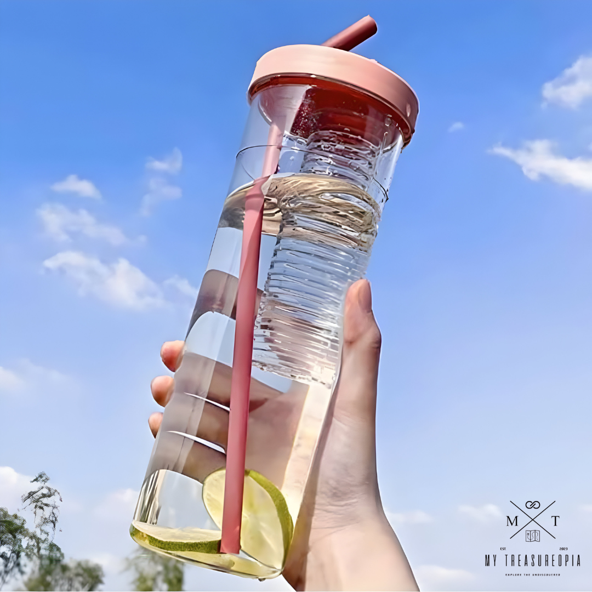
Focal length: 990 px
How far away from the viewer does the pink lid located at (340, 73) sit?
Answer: Looks like 419 millimetres.
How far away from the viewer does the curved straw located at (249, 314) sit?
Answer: Looks like 416 millimetres.
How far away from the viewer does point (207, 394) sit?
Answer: Looks like 424 millimetres.
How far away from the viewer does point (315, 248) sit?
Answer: Looks like 446 millimetres.
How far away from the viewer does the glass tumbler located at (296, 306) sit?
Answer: Looks like 444 millimetres.
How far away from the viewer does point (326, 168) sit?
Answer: Looks like 436 millimetres.
